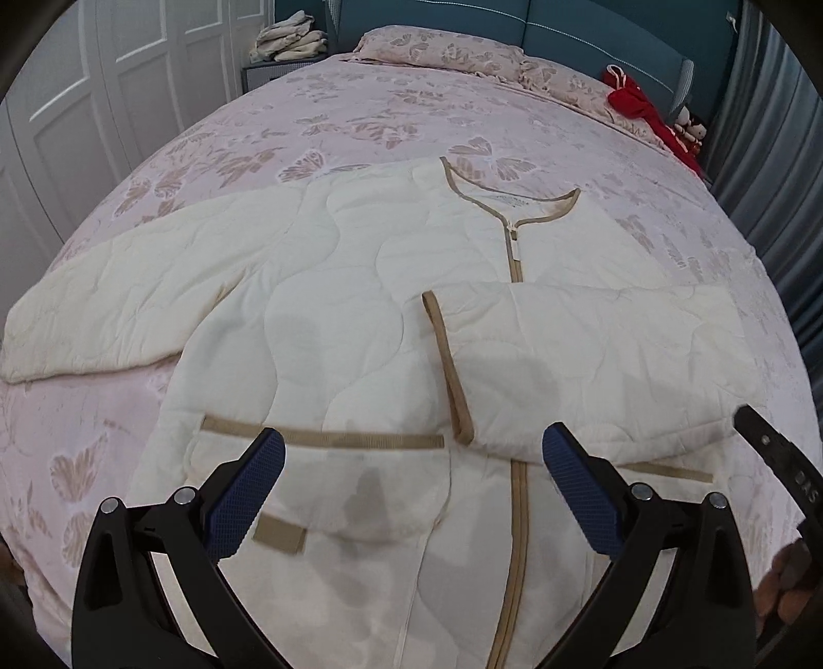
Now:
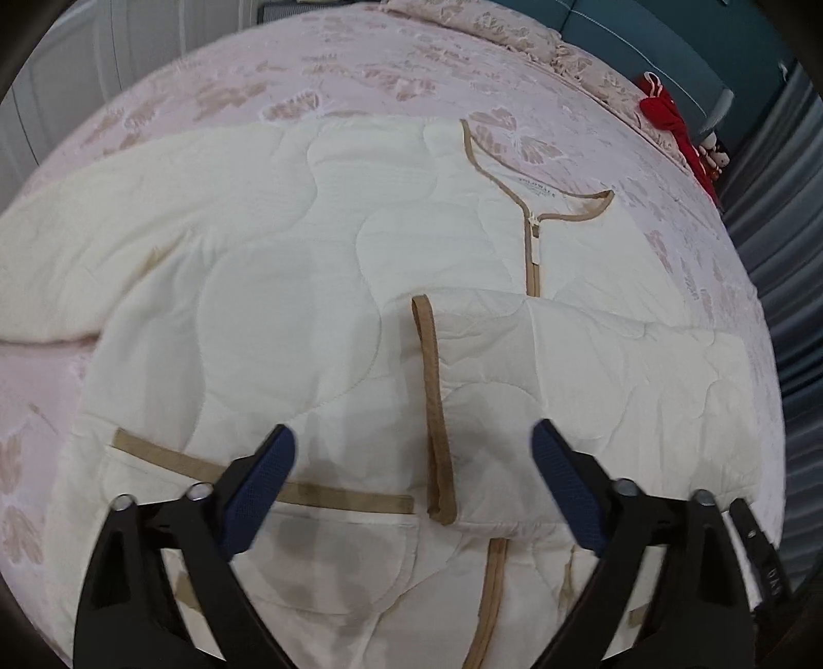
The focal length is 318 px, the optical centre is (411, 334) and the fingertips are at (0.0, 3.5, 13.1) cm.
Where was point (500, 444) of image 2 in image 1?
[499, 381]
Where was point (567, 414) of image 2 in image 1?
[551, 358]
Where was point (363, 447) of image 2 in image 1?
[401, 401]
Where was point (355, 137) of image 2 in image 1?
[361, 186]
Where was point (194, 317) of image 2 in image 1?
[263, 328]
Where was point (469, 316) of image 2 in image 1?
[463, 298]
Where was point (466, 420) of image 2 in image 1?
[471, 366]
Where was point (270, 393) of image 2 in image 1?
[328, 372]
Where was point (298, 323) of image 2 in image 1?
[342, 323]
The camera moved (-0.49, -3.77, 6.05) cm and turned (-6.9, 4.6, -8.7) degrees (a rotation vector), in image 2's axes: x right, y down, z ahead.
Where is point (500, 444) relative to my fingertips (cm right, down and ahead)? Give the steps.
Same point in image 1: (499, 381)
Lens distortion: small
Corrected for the turn = (499, 381) rotated by (6.9, -4.6, 8.7) degrees = (466, 352)
Disparity in y = 352 - 444 = -92 px
Pixels from centre = 352 - 334 = 18 px
Depth = (focal length * move down - pixels from centre * move ahead) / disparity = (318 * (-3.77) - 18 * 6.05) / (-92) = (-1198.86 - 108.9) / (-92) = -1307.76 / (-92) = 14.2 cm
Right of the camera: about 4.3 cm
Down from the camera: about 5.3 cm
Offset = (right, down, depth) - fingertips = (4.3, 5.3, 14.2) - (0.0, 3.5, 13.1) = (4.3, 1.8, 1.1) cm
Would the fingertips close on that exact spot? no
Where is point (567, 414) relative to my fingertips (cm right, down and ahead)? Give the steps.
Same point in image 1: (551, 358)
Lens distortion: large, but it mostly cancels out here
Corrected for the turn = (551, 358) rotated by (6.9, -4.6, 8.7) degrees = (519, 338)
Disparity in y = 338 - 414 = -76 px
Pixels from centre = 338 - 334 = 4 px
Depth = (focal length * move down - pixels from centre * move ahead) / disparity = (318 * (-3.77) - 4 * 6.05) / (-76) = (-1198.86 - 24.2) / (-76) = -1223.06 / (-76) = 16.1 cm
Right of the camera: about 8.9 cm
Down from the camera: about 4.5 cm
Offset = (right, down, depth) - fingertips = (8.9, 4.5, 16.1) - (0.0, 3.5, 13.1) = (8.9, 1.0, 3.0) cm
Would the fingertips close on that exact spot? no
